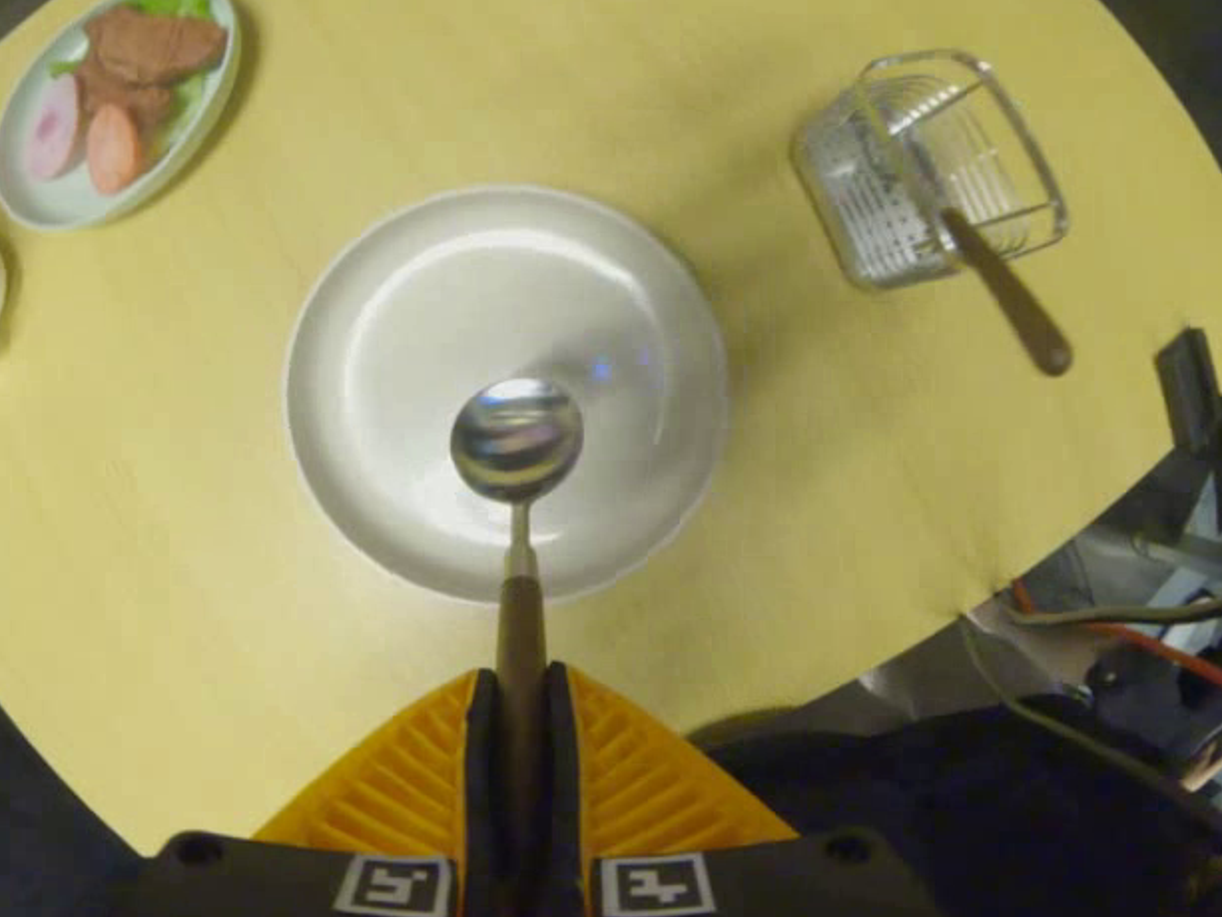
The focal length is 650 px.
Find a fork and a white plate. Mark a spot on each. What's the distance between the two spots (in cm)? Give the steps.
Fork: at (1009, 292), depth ≈ 17.6 cm
White plate: at (421, 294), depth ≈ 30.9 cm
Offset in the image plane ≈ 22.0 cm
Depth offset = 30.9 − 17.6 = 13.3 cm
Total distance = √(offset in the image plane² + depth offset²) = √(22.0² + 13.3²) = 25.7 cm
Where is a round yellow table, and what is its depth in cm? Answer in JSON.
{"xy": [680, 34], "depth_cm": 29.7}
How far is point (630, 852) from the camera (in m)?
0.074
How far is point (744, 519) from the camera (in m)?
0.315
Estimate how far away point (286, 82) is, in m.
0.319
